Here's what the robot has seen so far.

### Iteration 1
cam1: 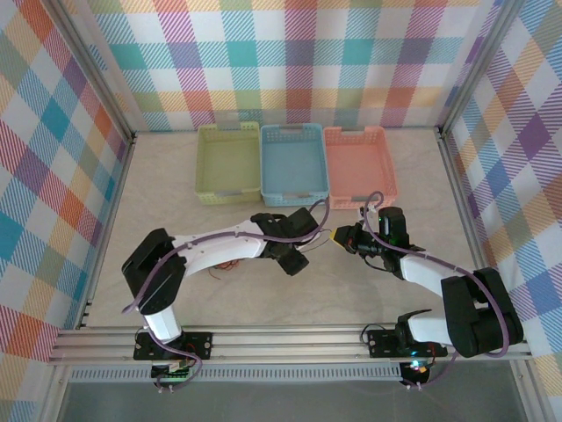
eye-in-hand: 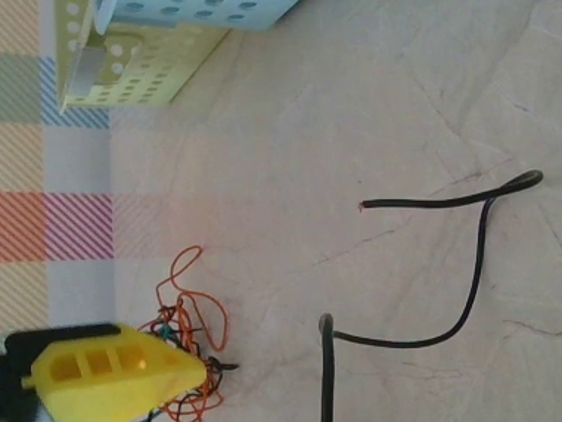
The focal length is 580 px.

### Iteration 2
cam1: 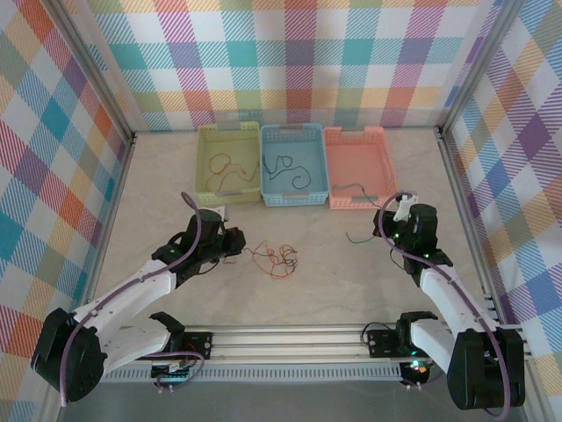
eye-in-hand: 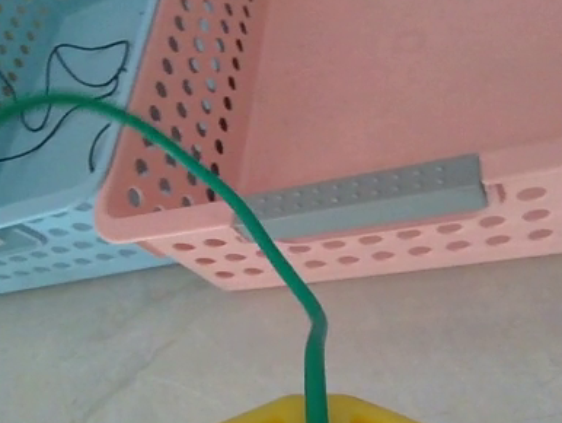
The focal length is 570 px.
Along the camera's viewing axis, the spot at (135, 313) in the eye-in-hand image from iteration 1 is 24.6 inches out.
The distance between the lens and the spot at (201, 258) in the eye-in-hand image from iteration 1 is 16.3 inches.
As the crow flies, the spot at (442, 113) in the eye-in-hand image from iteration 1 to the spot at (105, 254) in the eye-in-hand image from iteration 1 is 26.4 inches.
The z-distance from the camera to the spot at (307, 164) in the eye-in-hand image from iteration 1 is 10.6 inches.
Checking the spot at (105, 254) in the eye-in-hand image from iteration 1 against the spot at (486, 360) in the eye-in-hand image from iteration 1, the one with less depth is the spot at (486, 360) in the eye-in-hand image from iteration 1.
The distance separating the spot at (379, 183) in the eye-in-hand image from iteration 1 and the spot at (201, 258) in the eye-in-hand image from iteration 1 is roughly 8.7 inches.
